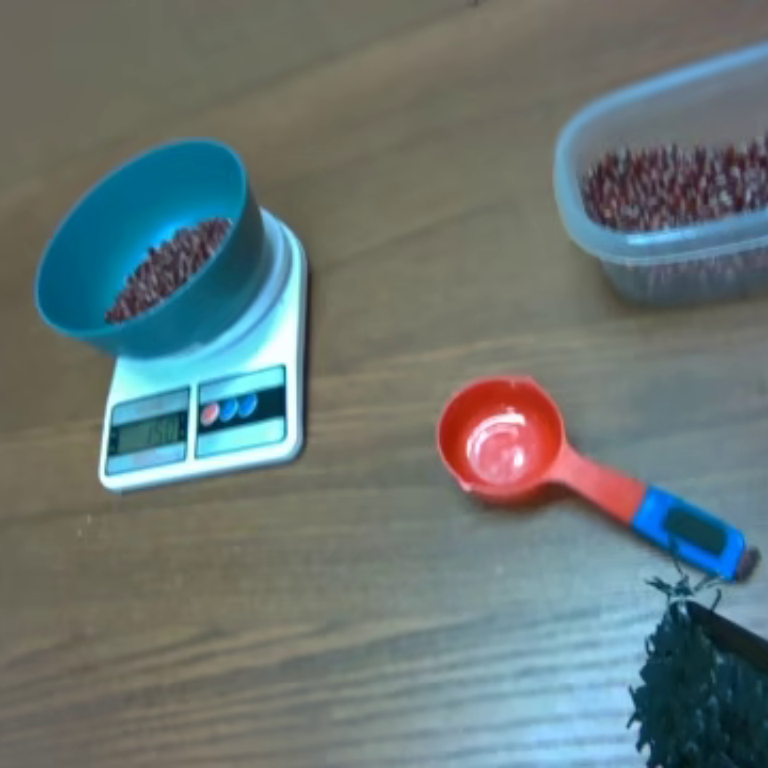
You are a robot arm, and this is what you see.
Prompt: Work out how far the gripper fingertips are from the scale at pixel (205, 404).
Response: around 38.3 centimeters

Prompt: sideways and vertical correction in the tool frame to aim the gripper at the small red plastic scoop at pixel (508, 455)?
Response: right by 9.7 centimeters; down by 11.5 centimeters

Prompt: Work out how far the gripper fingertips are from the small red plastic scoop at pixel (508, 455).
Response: around 28.6 centimeters

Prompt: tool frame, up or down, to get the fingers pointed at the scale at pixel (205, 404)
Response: down

